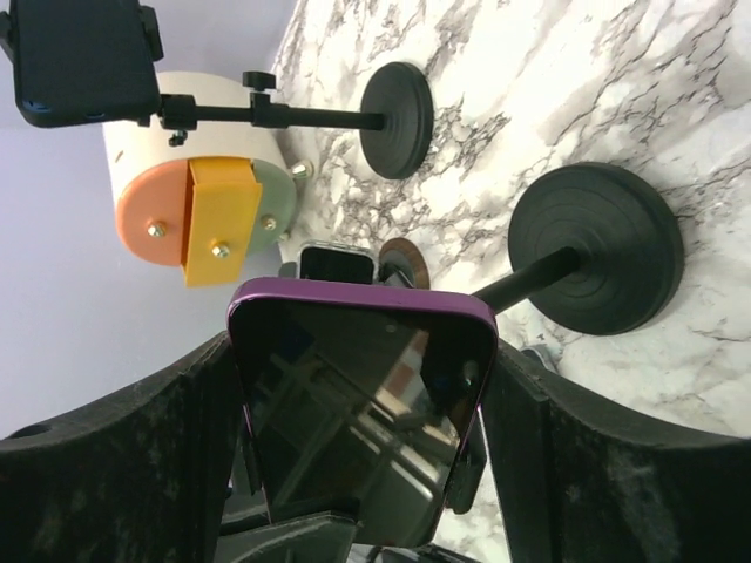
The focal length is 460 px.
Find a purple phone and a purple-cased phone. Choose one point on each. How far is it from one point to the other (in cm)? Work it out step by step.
Purple phone: pixel (364, 375), depth ≈ 13.1 cm
Purple-cased phone: pixel (397, 302), depth ≈ 11.6 cm
Offset across the image ≈ 2.3 cm
Depth offset = 13.1 − 11.6 = 1.5 cm
Straight-line distance = √(offset across the image² + depth offset²) = √(2.3² + 1.5²) = 2.7 cm
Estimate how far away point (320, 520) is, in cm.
17.9
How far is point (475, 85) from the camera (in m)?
0.373
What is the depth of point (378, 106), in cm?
45.9
